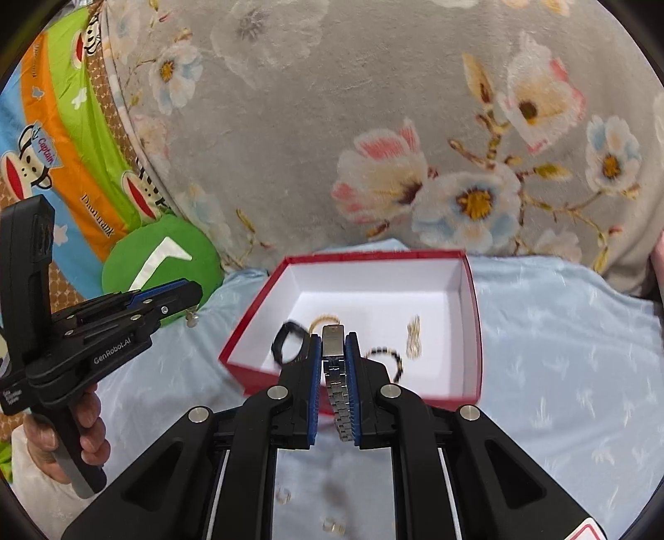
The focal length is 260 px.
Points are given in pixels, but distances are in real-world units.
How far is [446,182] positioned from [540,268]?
0.794 ft

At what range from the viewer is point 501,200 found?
1.202 ft

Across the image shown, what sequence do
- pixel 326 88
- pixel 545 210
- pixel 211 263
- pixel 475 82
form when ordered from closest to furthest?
pixel 475 82
pixel 326 88
pixel 545 210
pixel 211 263

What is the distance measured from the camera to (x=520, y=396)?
254 mm

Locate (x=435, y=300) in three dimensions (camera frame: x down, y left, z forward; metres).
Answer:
(0.036, -0.175, 0.421)

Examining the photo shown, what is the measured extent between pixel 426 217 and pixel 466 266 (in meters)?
0.138

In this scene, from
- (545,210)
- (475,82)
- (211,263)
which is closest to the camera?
(475,82)

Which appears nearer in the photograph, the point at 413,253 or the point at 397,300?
the point at 413,253

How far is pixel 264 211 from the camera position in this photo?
1.708 feet

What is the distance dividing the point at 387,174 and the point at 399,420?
0.406 metres

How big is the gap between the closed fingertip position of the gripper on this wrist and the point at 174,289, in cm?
12.2

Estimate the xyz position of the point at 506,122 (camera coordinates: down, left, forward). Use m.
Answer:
(-0.236, -0.259, 0.268)

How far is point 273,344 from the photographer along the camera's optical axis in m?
0.401

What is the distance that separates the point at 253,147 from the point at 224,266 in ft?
1.251

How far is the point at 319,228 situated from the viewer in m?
0.528

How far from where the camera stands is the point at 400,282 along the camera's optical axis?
0.443 m

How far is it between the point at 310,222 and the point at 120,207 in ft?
1.823

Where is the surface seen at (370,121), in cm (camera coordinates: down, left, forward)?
(-24.1, -5.6, 33.9)

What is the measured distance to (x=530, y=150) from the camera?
0.927 feet

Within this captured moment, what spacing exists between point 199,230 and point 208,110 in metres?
0.350

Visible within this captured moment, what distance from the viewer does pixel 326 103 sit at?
0.331 metres

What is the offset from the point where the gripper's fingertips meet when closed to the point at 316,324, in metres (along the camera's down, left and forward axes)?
(0.043, 0.032, 0.320)

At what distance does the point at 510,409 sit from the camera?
245 millimetres

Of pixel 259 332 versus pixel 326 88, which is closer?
pixel 326 88

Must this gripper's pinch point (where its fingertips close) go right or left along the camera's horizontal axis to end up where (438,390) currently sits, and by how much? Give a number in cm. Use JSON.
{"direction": "right", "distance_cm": 13.7}

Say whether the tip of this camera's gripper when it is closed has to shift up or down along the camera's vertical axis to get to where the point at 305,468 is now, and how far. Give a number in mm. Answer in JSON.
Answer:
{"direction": "down", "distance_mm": 191}
